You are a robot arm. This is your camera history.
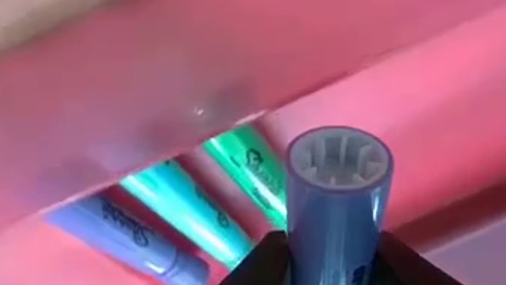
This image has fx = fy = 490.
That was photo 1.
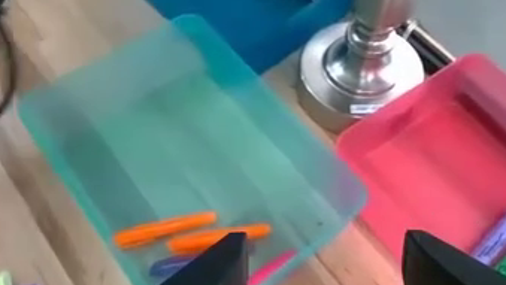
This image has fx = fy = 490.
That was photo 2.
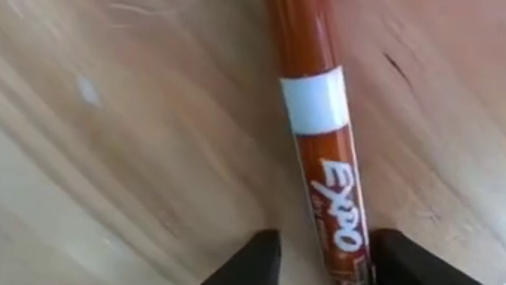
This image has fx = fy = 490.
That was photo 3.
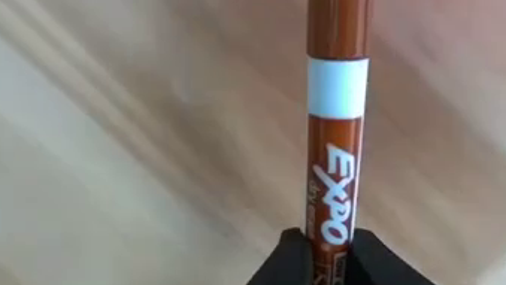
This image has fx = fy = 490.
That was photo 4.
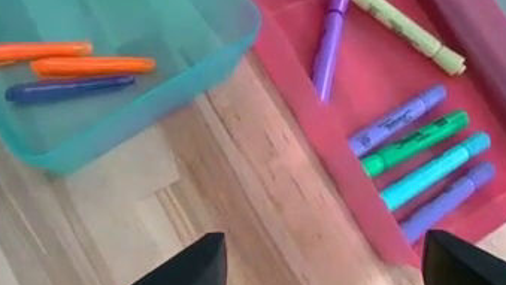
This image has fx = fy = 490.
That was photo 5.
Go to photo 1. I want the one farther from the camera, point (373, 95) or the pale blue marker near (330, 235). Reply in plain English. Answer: It would be point (373, 95).
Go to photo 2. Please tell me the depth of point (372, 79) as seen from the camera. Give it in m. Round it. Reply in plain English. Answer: That's 0.46 meters.
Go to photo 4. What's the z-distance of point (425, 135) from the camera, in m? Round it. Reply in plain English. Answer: Approximately 0.12 meters.
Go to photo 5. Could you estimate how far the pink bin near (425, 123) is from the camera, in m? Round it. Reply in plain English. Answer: I'd estimate 0.40 meters.
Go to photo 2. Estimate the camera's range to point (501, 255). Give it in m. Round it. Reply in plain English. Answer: It's roughly 0.40 meters from the lens.
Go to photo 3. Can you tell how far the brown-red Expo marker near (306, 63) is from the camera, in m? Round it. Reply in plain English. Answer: About 0.08 meters.
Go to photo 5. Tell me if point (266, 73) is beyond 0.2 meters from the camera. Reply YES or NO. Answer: YES.
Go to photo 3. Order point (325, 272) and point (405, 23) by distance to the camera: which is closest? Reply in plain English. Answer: Point (405, 23) is closer to the camera.
